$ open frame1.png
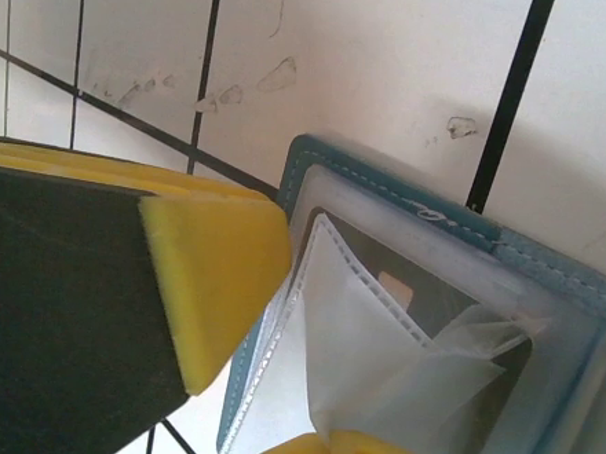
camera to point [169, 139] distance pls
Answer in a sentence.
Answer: It's 18.6 cm away.
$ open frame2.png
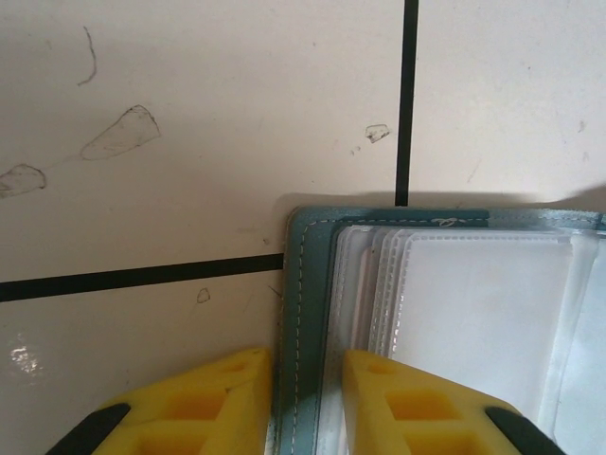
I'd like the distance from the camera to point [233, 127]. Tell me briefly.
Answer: Maybe 8.0 cm.
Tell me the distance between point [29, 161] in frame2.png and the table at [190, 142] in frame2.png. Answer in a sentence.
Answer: It's about 2.9 cm.
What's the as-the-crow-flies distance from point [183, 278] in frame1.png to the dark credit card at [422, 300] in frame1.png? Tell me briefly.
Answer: Roughly 5.0 cm in a straight line.
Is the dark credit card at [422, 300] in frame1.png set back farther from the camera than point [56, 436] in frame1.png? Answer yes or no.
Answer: Yes
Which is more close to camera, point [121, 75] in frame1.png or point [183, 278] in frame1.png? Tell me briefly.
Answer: Should be point [183, 278] in frame1.png.
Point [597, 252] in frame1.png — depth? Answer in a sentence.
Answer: The depth is 8.8 cm.
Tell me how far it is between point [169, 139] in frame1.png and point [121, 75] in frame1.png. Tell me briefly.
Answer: Best guess: 4.3 cm.
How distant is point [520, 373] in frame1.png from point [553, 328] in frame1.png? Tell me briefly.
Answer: ~1.1 cm
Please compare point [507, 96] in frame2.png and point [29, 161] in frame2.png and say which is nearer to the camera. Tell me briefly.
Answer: point [29, 161] in frame2.png
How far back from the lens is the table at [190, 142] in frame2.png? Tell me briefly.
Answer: 7.8 cm from the camera.
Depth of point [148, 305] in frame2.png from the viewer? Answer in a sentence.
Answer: Point [148, 305] in frame2.png sits about 8.2 cm away.
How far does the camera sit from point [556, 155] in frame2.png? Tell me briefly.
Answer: Close to 11.4 cm.
